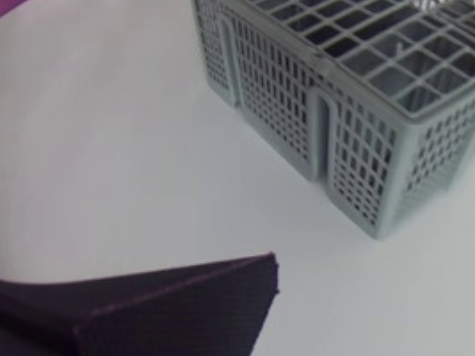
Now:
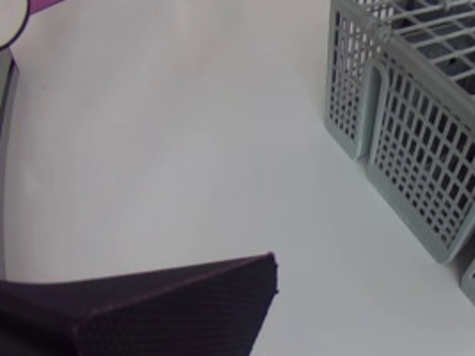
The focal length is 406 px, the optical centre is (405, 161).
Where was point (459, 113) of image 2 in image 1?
[286, 38]
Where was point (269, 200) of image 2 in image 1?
[172, 148]
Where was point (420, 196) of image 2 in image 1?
[280, 124]
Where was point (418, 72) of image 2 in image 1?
[257, 12]
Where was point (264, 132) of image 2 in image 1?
[168, 94]
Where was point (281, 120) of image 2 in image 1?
[183, 81]
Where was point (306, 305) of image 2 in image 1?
[203, 228]
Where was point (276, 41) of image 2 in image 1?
[181, 17]
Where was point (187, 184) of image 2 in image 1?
[108, 147]
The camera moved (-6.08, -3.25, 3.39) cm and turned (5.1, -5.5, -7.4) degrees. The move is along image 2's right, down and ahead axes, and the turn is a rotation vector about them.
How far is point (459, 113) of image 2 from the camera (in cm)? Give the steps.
Same point in image 1: (286, 38)
Lens distortion: too large to triangulate
Depth ≈ 18.2 cm
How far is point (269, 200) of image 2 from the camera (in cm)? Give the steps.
Same point in image 1: (172, 148)
Lens distortion: too large to triangulate
Depth ≈ 26.1 cm
